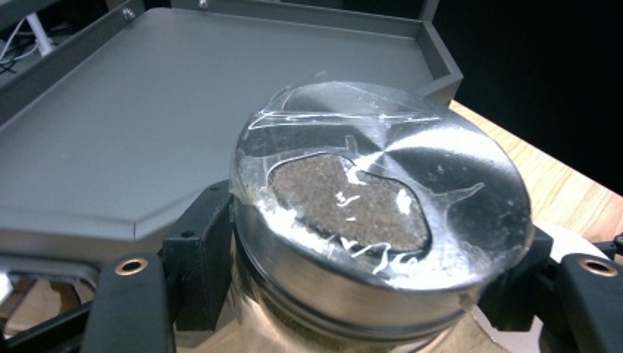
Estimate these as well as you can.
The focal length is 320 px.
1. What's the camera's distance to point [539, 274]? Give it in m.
0.071
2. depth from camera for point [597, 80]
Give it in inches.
28.3
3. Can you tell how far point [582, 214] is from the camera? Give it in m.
0.355
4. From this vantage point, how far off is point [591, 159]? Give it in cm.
79.3
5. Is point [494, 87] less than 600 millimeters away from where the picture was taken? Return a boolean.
False
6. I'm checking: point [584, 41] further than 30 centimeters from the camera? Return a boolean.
True
